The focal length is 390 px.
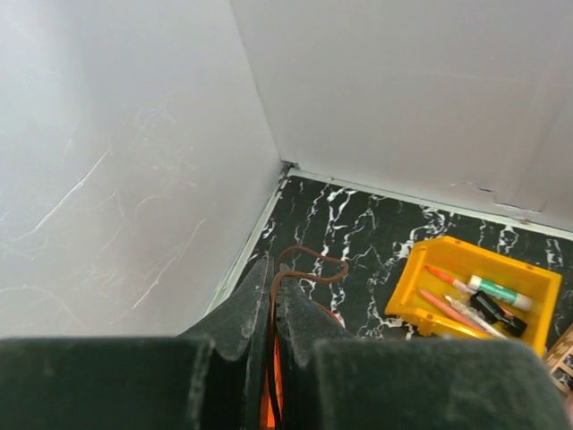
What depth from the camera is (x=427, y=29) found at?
43.8cm

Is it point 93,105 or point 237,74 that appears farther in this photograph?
point 237,74

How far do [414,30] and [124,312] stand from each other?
48.1cm

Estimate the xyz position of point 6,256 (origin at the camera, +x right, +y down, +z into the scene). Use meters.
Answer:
(-0.239, 0.036, 0.322)

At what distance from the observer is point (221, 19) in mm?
495

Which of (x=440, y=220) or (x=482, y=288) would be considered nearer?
(x=482, y=288)

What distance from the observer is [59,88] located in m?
0.325

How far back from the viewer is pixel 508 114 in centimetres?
48.6

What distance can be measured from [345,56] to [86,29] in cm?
31.1

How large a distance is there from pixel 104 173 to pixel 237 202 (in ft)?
0.933

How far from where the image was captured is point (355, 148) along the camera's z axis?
645 mm

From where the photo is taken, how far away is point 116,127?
0.390 m

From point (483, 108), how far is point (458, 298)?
10.14 inches

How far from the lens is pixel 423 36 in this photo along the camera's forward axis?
44.6 centimetres

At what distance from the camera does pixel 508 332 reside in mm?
505

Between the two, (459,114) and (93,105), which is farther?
(459,114)

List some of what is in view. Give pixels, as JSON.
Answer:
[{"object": "brown cable", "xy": [310, 277]}]

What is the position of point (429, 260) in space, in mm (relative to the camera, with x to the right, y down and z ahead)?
(211, 67, 575)
